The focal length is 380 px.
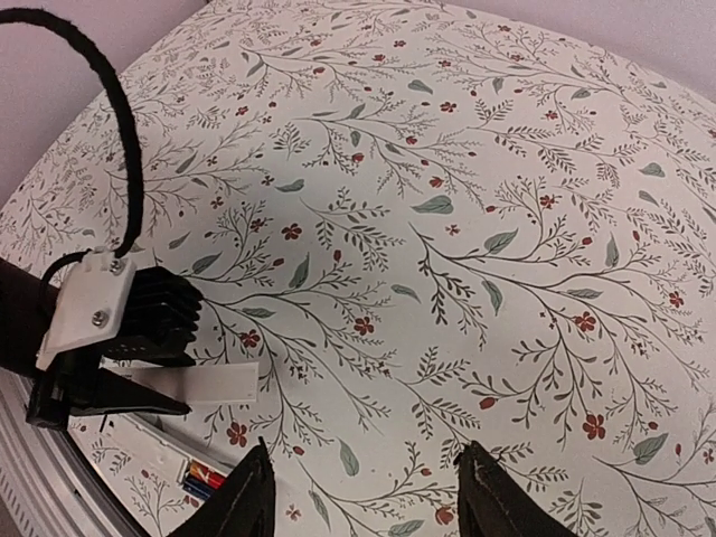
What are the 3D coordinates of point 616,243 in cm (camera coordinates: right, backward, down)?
(20.9, -26.2, -1.8)

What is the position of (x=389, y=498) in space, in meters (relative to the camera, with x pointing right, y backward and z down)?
(0.019, -0.214, 0.149)

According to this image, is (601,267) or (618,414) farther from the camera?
(601,267)

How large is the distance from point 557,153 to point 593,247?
0.328 feet

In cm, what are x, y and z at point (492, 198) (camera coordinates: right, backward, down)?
(11.0, -30.0, -5.6)

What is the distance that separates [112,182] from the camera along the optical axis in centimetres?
40.5

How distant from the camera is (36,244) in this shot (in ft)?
1.285

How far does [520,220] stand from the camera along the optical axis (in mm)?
287

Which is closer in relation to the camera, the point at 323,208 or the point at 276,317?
the point at 276,317

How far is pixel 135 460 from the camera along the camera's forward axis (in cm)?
24.7

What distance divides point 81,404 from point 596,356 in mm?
324

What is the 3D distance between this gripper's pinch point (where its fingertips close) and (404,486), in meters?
0.154

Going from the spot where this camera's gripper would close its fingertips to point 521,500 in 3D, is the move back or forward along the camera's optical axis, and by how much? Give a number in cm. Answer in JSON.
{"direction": "back", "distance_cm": 3.1}

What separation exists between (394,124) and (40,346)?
34.0 cm

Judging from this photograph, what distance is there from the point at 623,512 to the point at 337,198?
0.333 metres

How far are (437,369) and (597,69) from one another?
15.81 inches

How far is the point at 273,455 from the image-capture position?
0.782 feet

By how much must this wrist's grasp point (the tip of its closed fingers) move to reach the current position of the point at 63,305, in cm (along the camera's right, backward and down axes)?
(-13.4, -4.1, -3.4)

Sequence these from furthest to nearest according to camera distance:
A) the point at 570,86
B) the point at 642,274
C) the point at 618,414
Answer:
the point at 570,86 > the point at 642,274 > the point at 618,414

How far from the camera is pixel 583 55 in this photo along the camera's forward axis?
0.373m

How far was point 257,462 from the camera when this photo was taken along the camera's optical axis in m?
0.082

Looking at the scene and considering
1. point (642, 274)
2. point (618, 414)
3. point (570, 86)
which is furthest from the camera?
point (570, 86)

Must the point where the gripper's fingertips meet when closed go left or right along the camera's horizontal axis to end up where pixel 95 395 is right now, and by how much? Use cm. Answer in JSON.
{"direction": "left", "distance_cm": 14.1}

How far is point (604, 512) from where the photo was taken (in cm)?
18.0

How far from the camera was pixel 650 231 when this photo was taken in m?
0.260

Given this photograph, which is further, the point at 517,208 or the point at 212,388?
the point at 517,208

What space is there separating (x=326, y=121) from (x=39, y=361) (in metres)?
0.331
